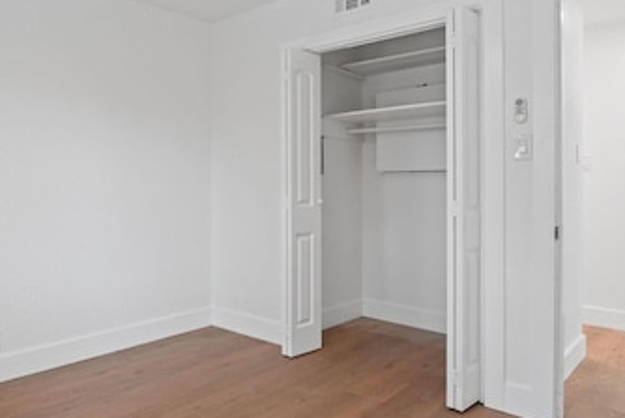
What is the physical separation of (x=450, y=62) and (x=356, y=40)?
30.0 inches

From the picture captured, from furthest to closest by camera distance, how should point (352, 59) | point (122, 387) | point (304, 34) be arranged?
point (352, 59)
point (304, 34)
point (122, 387)

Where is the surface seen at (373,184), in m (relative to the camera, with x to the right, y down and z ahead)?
(0.52, -0.23, 5.06)

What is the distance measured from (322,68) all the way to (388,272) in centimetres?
193

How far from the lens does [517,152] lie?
3081 mm

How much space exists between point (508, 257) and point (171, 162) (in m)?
2.49

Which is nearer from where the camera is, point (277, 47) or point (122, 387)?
point (122, 387)

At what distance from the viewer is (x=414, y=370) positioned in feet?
12.2

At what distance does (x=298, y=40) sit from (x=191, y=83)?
3.39ft

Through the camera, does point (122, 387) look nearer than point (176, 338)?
Yes

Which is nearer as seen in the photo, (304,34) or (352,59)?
(304,34)

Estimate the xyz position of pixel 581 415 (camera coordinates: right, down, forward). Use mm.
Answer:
(1388, 1102, 3194)

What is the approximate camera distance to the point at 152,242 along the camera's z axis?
3964 millimetres

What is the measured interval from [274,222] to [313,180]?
17.9 inches

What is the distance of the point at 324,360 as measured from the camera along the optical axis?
12.5 feet

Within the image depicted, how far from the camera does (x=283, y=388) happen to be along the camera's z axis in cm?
324

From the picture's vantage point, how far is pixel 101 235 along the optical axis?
11.7ft

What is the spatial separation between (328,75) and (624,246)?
2870 mm

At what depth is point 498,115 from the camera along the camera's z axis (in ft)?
10.3

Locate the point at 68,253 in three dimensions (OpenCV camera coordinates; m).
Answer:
(-1.71, 0.32, 3.36)

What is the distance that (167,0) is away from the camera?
382 cm

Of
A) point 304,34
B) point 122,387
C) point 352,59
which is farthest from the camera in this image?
point 352,59

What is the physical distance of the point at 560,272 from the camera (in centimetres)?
308
